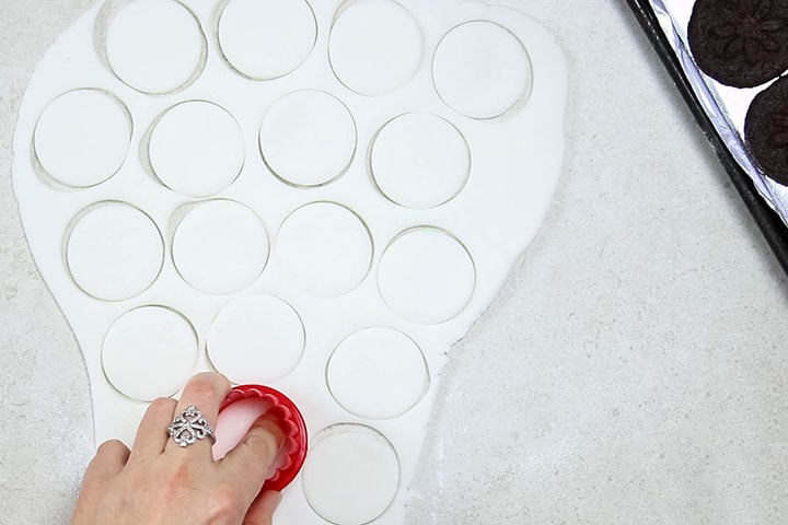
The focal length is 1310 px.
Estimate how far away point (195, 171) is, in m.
0.74
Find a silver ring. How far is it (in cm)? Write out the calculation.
Position in the image: (189, 428)
Edge pixels: (167, 427), (212, 429)
Apparent size = sqrt((212 - 167)^2 + (429 - 427)^2) = 45 px
Actual size: about 2.2 cm
Depth = focal length * actual size / apparent size = 1310 * 2.2 / 45 = 64.0 cm
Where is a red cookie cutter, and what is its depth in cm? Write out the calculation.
Position in the image: (288, 426)
Edge pixels: (258, 385), (297, 475)
Apparent size = sqrt((297 - 258)^2 + (475 - 385)^2) = 98 px
Actual size: about 5.2 cm
Depth = focal length * actual size / apparent size = 1310 * 5.2 / 98 = 69.5 cm
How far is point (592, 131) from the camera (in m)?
0.74
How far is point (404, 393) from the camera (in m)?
0.73
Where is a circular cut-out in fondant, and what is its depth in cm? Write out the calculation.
Position in the image: (378, 373)
Edge pixels: (326, 375), (428, 372)
Apparent size = sqrt((428 - 326)^2 + (375 - 372)^2) = 102 px
Actual size: about 5.6 cm
Depth = focal length * actual size / apparent size = 1310 * 5.6 / 102 = 71.9 cm
